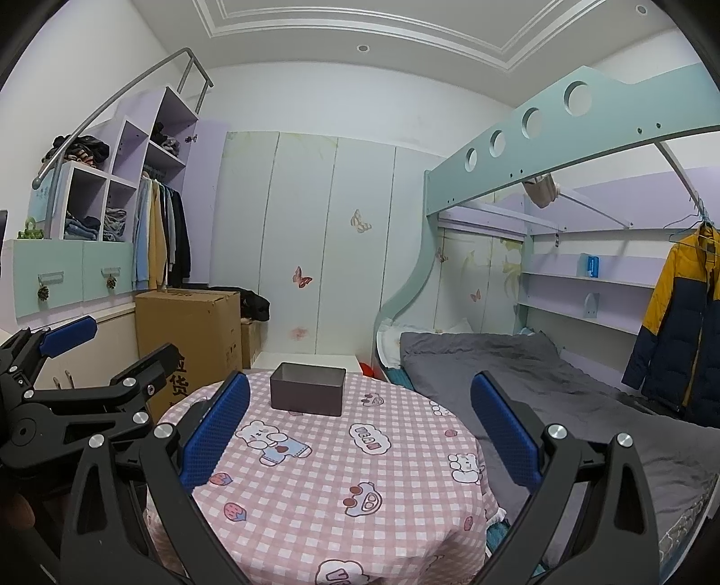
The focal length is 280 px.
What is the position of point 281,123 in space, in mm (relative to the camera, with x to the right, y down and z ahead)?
(-524, -1153, 1583)

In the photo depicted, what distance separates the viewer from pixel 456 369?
1.280 m

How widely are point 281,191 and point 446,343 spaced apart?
1365 millimetres

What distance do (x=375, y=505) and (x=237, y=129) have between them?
2.058 metres

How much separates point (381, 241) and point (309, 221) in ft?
1.542

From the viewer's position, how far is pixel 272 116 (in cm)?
156.6

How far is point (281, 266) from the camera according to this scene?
1.685m

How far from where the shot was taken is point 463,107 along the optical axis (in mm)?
1760

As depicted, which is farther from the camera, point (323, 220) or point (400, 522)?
point (323, 220)

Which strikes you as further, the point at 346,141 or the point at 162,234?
the point at 346,141

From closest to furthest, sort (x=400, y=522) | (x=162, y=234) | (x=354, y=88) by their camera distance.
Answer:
1. (x=400, y=522)
2. (x=162, y=234)
3. (x=354, y=88)

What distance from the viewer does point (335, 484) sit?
312 millimetres

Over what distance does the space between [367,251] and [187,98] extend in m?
1.821

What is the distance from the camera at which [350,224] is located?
1717mm

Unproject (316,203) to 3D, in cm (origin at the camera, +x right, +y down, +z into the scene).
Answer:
(-26.7, -56.2, 167.2)

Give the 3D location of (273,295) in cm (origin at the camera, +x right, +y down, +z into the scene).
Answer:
(-53.6, 1.2, 169.8)

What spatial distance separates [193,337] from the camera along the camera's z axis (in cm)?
97.1

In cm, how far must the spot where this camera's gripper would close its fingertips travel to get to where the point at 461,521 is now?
29.0

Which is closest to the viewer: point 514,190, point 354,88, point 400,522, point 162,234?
point 400,522

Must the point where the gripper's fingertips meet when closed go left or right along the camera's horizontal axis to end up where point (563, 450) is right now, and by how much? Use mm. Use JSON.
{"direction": "right", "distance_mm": 58}

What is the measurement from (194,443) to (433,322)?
188.8 centimetres

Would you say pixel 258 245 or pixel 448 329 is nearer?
pixel 258 245

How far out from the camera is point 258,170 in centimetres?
159.0

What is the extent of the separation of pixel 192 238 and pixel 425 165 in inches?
63.44

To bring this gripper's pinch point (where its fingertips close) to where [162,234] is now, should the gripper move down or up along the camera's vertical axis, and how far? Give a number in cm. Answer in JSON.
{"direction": "up", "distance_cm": 34.0}

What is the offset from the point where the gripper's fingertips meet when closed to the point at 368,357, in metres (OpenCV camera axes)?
(0.062, 0.395, 1.705)

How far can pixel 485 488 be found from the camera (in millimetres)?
299
